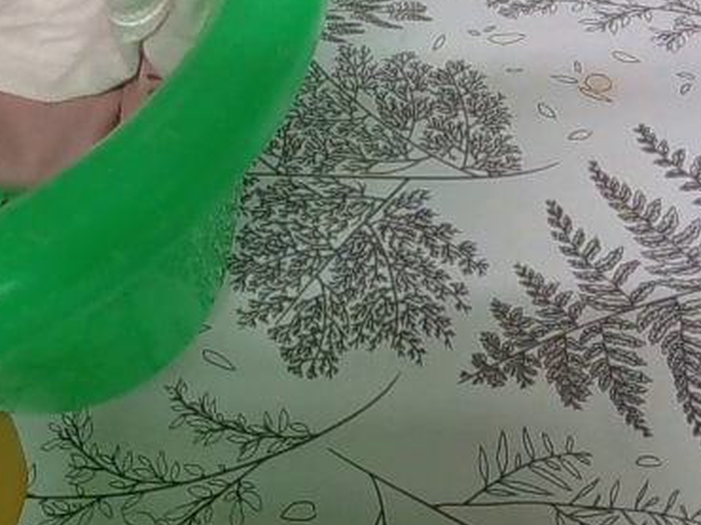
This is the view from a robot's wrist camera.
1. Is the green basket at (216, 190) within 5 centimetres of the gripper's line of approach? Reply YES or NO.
YES
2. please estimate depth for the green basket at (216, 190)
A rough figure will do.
9 centimetres or so.
